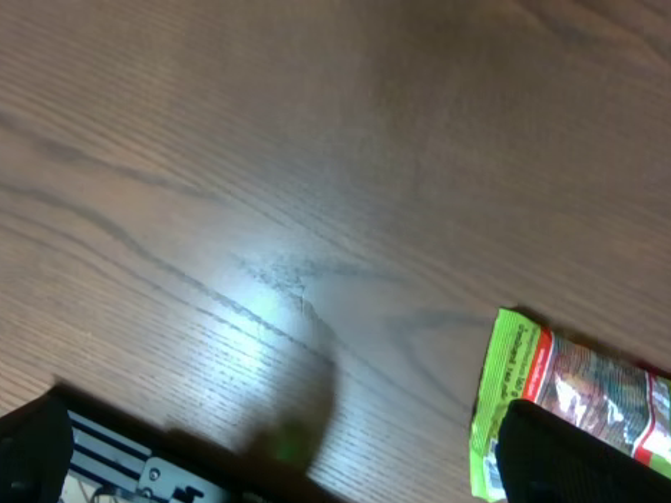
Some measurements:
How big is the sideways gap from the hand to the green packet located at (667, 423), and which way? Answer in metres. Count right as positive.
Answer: +0.245
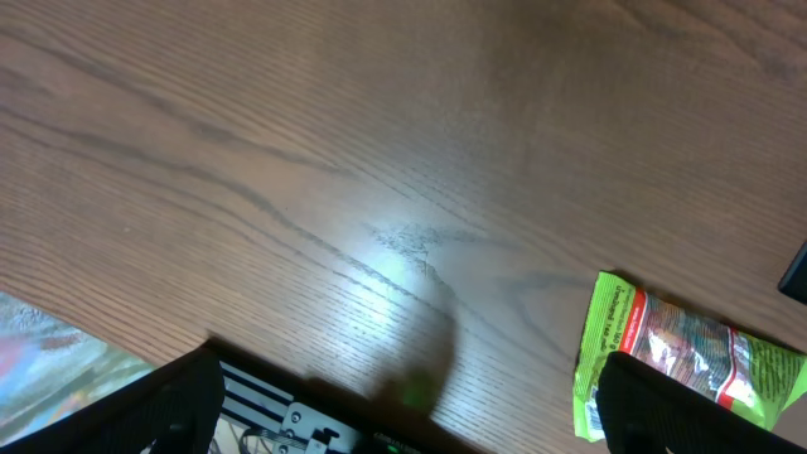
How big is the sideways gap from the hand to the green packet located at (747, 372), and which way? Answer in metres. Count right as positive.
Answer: +0.245
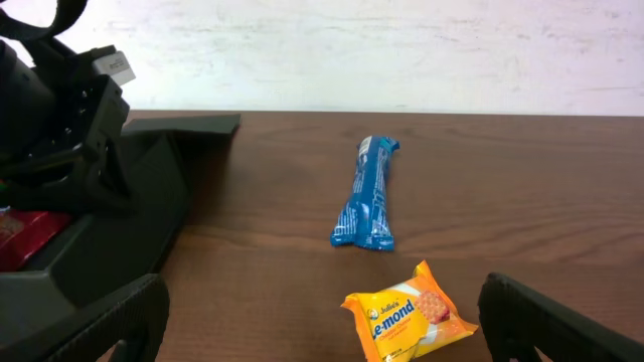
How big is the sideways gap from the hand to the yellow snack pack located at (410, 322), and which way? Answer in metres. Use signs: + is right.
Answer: +0.064
